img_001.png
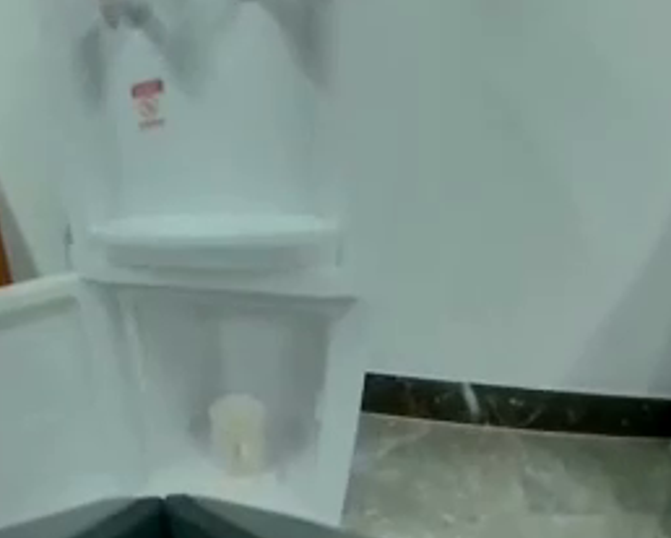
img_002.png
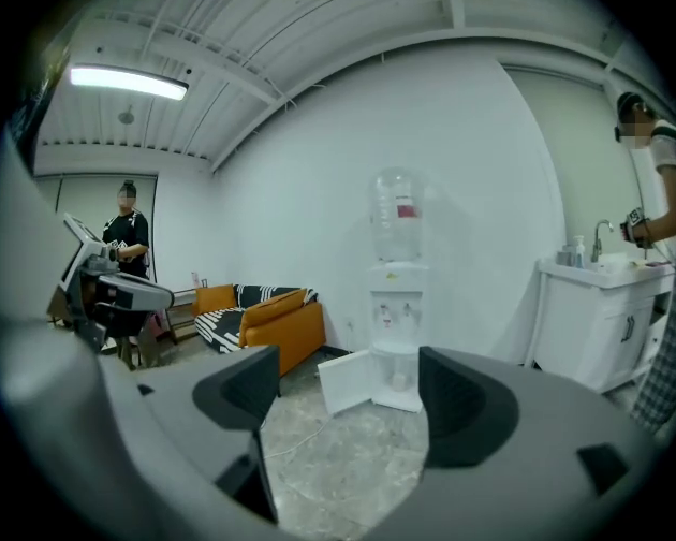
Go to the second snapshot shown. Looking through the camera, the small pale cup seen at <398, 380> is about 82.8 centimetres away.
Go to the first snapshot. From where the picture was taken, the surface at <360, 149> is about 30.8 centimetres away.
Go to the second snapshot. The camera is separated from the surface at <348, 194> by 116.3 centimetres.
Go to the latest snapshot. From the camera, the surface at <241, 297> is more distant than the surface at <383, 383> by 107.7 centimetres.
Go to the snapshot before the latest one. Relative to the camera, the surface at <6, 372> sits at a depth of 31.9 centimetres.
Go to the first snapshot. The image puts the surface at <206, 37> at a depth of 30.4 centimetres.
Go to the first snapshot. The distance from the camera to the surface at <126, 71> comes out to 31.3 centimetres.
